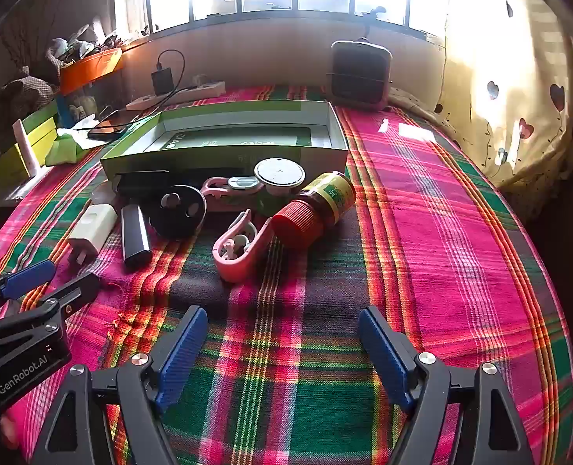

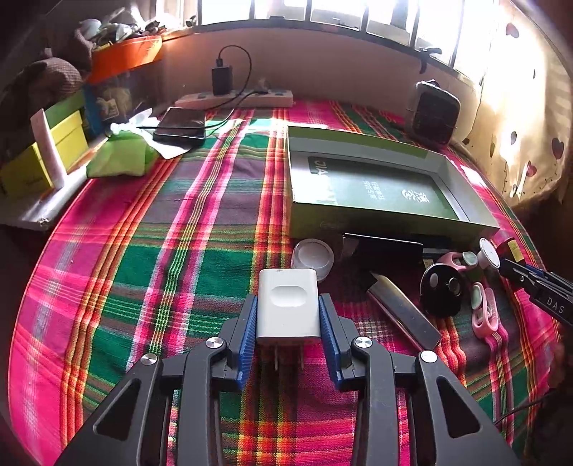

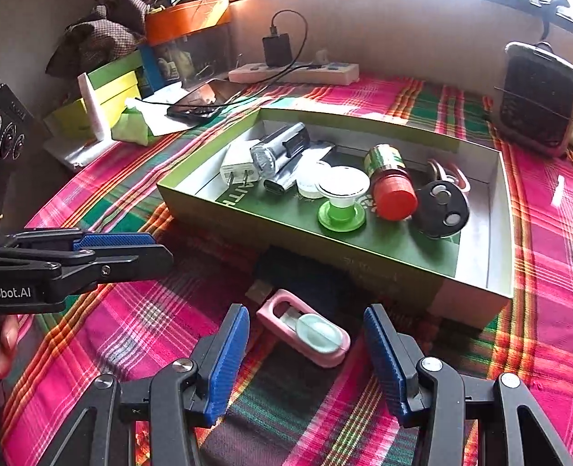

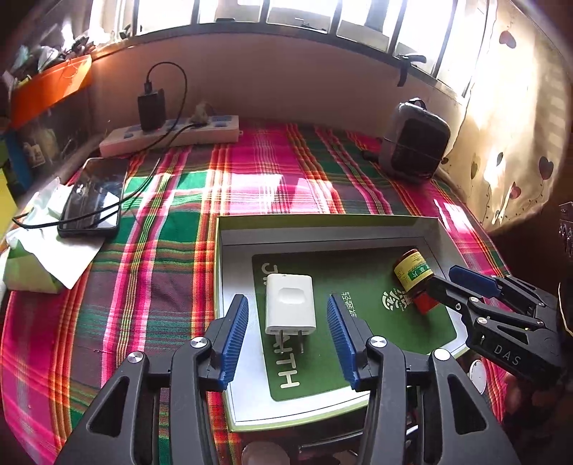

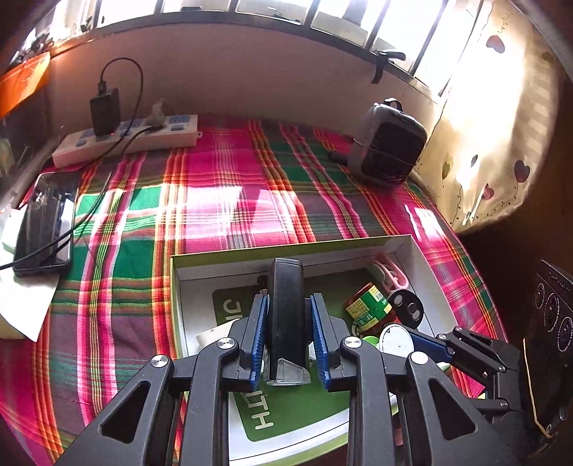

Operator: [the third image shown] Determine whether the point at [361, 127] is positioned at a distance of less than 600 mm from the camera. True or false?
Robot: True
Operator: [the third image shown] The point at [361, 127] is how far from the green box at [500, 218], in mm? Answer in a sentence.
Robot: The actual distance between the green box at [500, 218] and the point at [361, 127] is close to 145 mm.
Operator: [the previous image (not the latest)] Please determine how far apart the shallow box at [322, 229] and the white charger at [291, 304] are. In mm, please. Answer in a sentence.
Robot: Measured in 3D, the distance from the shallow box at [322, 229] to the white charger at [291, 304] is 80 mm.
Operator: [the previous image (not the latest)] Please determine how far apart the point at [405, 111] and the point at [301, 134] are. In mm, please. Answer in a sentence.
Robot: A straight line from the point at [405, 111] to the point at [301, 134] would be 202 mm long.
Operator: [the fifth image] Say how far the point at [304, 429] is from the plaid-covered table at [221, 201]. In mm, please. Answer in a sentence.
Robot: From the point at [304, 429] to the plaid-covered table at [221, 201] it is 225 mm.
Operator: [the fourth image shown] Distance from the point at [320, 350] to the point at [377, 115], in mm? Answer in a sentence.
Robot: The point at [320, 350] lies at a distance from the point at [377, 115] of about 508 mm.
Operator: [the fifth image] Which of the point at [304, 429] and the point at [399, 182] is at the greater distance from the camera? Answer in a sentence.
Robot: Out of the point at [304, 429] and the point at [399, 182], the one further from the camera is the point at [399, 182].
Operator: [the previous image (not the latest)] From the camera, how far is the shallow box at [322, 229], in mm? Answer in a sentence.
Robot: Relative to the camera, the shallow box at [322, 229] sits at a depth of 195 mm.
